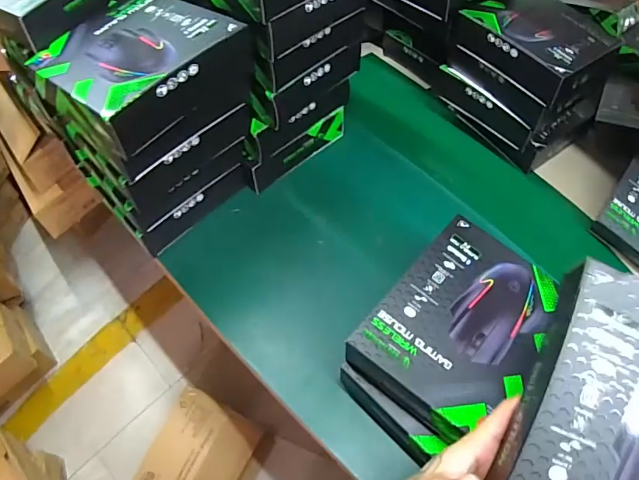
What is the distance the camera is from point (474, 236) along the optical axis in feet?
1.51

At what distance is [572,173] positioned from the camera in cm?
64.7

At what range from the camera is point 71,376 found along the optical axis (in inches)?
47.43

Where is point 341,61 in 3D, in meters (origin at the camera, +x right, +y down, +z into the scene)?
(0.026, -0.221, 0.558)

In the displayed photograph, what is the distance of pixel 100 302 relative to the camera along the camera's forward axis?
131.0 centimetres

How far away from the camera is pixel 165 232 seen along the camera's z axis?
569 mm

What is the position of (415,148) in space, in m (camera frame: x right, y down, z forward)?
(0.146, -0.144, 0.721)

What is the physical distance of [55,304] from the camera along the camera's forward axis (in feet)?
4.33

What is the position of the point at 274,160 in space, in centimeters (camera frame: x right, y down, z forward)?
(-5.6, -10.2, 60.4)

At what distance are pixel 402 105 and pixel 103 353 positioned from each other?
1062mm

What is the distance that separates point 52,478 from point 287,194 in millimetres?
979

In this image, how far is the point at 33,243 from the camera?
1447 millimetres

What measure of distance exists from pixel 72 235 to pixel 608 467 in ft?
5.16

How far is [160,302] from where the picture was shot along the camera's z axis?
134.6 cm

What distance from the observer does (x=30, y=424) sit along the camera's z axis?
1.14m
